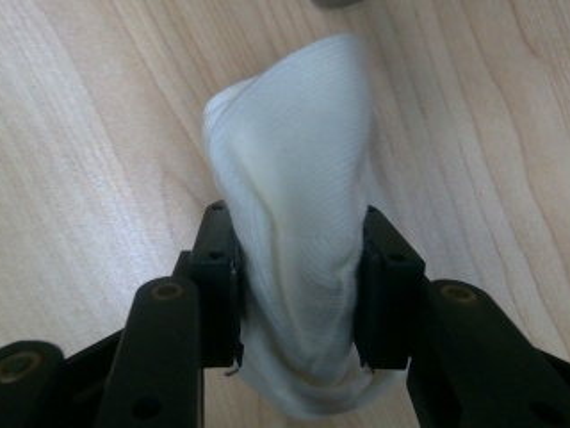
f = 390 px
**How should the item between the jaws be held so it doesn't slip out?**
Squeeze it firmly from both sides

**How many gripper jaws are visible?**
Two

**Of the surface at 219,134 and the surface at 506,93, which is a longer way from the camera?**
The surface at 506,93 is further.

**Say which is nearer to the lens: the white cloth seen at 293,222 or the surface at 474,353.**
The surface at 474,353 is in front.

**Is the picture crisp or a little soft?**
A little soft

